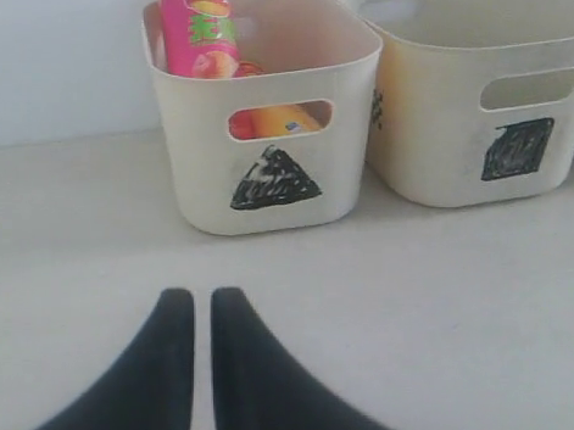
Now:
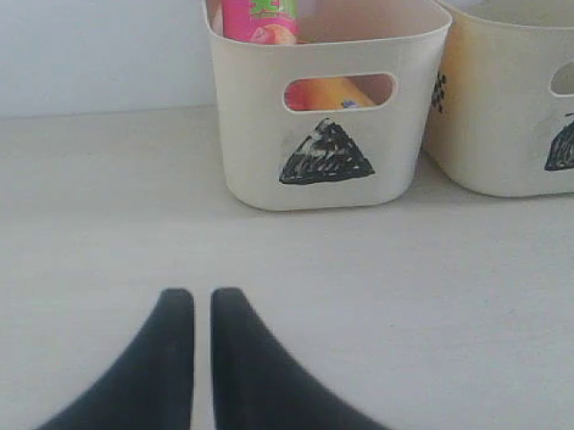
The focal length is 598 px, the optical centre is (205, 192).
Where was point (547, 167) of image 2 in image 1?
[484, 177]
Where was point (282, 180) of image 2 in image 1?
[233, 206]
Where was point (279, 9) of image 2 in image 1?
[218, 35]
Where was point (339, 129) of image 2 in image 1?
[284, 155]
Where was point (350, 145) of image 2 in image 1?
[296, 169]
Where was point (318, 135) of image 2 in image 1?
[265, 162]
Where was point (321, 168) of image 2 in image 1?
[270, 192]
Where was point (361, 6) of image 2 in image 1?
[298, 26]
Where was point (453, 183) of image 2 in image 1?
[398, 196]
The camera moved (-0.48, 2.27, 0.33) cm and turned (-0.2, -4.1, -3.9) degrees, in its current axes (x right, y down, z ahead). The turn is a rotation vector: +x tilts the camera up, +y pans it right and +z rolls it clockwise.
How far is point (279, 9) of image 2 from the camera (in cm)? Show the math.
Same point in image 1: (218, 35)
Lens distortion: small
With the camera's turn undone = (218, 35) rotated by (0.2, 4.1, 3.9) degrees = (272, 35)
Disparity in y = 35 - 9 = 26 px
Pixels from centre = 35 - 192 = -157 px
Depth = (focal length × move down - pixels from centre × move ahead) / disparity = (598 × 2.27 - (-157) × 0.33) / 26 = (1357.46 - (-51.81)) / 26 = 1409.27 / 26 = 54.2 cm
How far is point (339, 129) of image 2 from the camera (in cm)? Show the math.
Same point in image 1: (284, 155)
Lens distortion: small
With the camera's turn undone = (284, 155) rotated by (0.2, 4.1, 3.9) degrees = (330, 159)
Disparity in y = 159 - 129 = 30 px
Pixels from centre = 159 - 192 = -33 px
Depth = (focal length × move down - pixels from centre × move ahead) / disparity = (598 × 2.27 - (-33) × 0.33) / 30 = (1357.46 - (-10.89)) / 30 = 1368.35 / 30 = 45.6 cm
